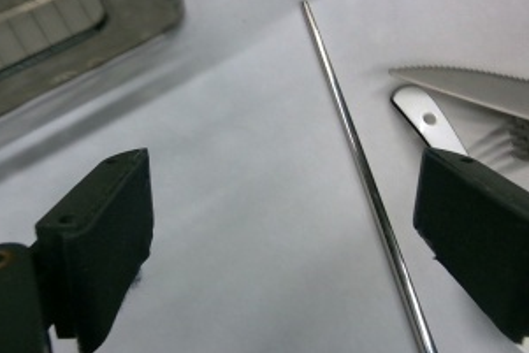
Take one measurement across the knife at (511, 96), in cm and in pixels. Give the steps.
Actual size ≈ 1.7 cm
Opposite edges: (507, 113), (517, 78)
Size in pixels = √((517 − 507)² + (113 − 78)²) = 36 px
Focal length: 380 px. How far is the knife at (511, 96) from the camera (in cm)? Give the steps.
Depth = focal length × actual size ÷ size in pixels = 380 × 1.7 ÷ 36 = 17.9 cm
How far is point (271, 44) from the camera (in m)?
0.181
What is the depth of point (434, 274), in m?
0.171
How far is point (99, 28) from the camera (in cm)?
13.9
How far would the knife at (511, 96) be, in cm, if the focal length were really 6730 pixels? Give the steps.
Depth = focal length × actual size ÷ size in pixels = 6730 × 1.7 ÷ 36 = 317.8 cm
